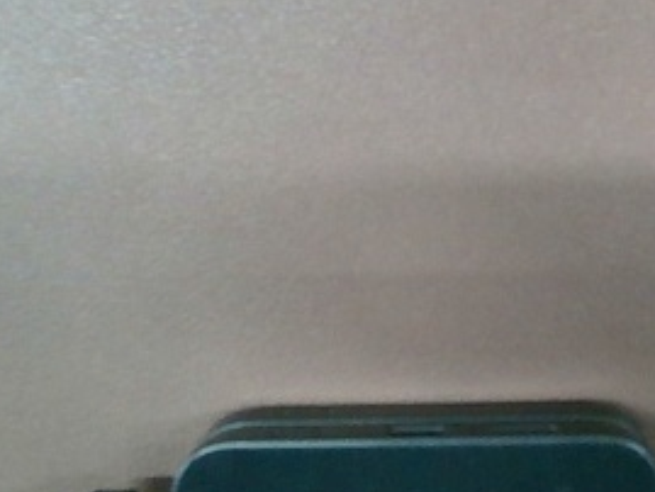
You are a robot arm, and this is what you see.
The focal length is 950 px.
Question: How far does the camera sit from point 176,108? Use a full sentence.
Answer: The estimated depth of point 176,108 from the camera is 15.4 cm.

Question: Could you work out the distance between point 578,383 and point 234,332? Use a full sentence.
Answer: The Euclidean distance from point 578,383 to point 234,332 measures 5.6 cm.

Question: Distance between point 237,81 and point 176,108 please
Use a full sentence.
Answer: A straight line from point 237,81 to point 176,108 would be 1.1 cm long.

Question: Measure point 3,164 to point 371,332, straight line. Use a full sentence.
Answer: The 3D distance between point 3,164 and point 371,332 comes to 6.4 cm.

